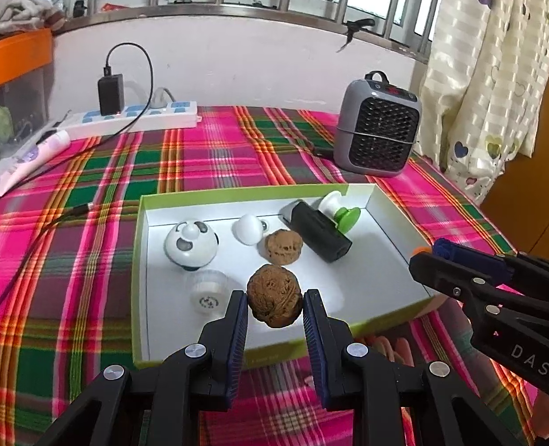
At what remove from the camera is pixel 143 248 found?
0.195 m

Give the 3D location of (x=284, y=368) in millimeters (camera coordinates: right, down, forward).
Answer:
(7, 94, 159)

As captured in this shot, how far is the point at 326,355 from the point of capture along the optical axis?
76mm

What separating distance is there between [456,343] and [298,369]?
0.146 meters

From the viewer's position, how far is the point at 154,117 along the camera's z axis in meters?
0.385

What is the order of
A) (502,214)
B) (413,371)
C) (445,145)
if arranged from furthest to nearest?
(502,214) → (445,145) → (413,371)

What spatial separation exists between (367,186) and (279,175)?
0.109 m

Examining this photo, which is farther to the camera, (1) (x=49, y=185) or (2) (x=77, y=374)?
(1) (x=49, y=185)

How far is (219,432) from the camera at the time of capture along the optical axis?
0.395 feet

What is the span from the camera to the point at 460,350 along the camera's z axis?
178 mm

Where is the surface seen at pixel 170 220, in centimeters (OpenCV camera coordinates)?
(-9.4, -0.2, 23.5)

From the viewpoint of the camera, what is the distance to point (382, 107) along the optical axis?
12.05 inches

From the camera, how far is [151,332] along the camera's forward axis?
159 millimetres

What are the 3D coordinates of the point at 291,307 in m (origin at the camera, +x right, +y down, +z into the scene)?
(0.007, 0.035, 0.110)

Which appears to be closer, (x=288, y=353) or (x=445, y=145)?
(x=288, y=353)

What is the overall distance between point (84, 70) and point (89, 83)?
0.110 ft

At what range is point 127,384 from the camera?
0.197 feet

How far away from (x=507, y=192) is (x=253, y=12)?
103.3cm

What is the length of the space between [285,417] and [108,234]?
211 mm

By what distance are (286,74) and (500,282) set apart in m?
0.583

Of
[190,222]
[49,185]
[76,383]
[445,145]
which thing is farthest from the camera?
[445,145]

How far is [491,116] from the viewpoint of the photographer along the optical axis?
0.559 metres

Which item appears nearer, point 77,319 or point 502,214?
point 77,319
